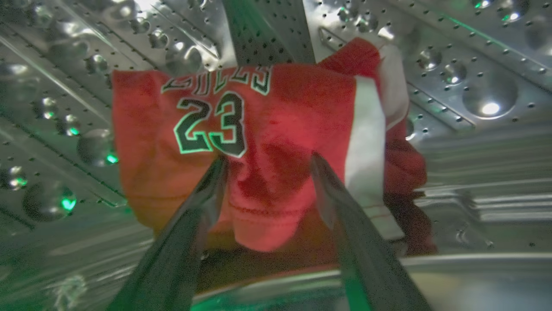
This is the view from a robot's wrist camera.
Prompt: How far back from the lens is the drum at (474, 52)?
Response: roughly 24.0 centimeters

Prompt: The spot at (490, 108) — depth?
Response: roughly 24.7 centimeters

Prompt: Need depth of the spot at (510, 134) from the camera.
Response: roughly 23.7 centimeters

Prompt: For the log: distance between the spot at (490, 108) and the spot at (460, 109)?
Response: roughly 3.4 centimeters

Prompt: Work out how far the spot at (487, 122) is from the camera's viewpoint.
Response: roughly 25.1 centimeters

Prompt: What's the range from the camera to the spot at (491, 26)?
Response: roughly 22.7 centimeters

